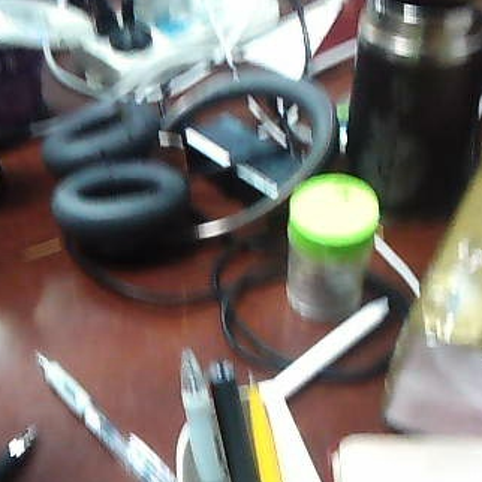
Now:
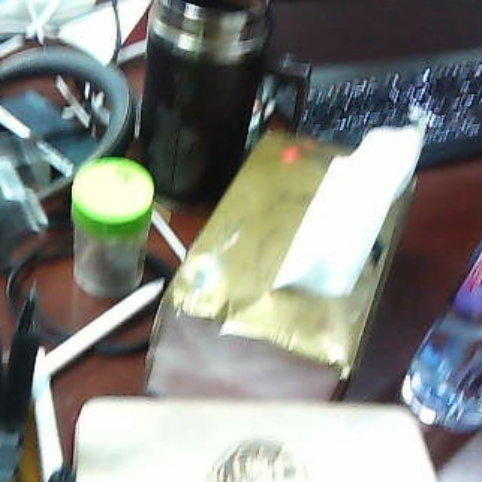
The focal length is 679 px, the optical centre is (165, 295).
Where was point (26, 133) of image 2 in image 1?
[225, 158]
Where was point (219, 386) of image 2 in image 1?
[476, 420]
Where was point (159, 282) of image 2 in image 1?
[381, 301]
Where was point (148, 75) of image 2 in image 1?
[358, 86]
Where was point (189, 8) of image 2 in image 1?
[406, 9]
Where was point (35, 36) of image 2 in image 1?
[224, 60]
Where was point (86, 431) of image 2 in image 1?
[348, 474]
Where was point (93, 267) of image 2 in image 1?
[310, 290]
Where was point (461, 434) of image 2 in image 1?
out of view
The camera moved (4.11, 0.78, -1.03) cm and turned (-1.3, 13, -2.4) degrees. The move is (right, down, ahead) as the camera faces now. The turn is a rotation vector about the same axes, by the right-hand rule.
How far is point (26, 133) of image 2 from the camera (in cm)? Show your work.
In image 1: (225, 158)
Lens distortion: small
With the camera's turn undone = (225, 158) rotated by (1.3, -13, 2.4) degrees = (76, 141)
Shift in x = 76 − 26 = 50 px
Pixels from centre = 76 − 165 = -89 px
Depth = (focal length × move right − pixels from centre × move ahead) / shift = (679 × 4.11 − (-89) × (-1.03)) / 50 = (2790.69 − 91.67) / 50 = 2699.02 / 50 = 54.0 cm
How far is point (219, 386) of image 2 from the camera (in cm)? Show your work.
In image 1: (476, 420)
Lens distortion: small
With the camera's turn undone = (476, 420) rotated by (1.3, -13, 2.4) degrees = (299, 405)
Shift in x = 299 − 219 = 80 px
Pixels from centre = 299 − 165 = 134 px
Depth = (focal length × move right − pixels from centre × move ahead) / shift = (679 × 4.11 − 134 × (-1.03)) / 80 = (2790.69 − (-138.02)) / 80 = 2928.71 / 80 = 36.6 cm
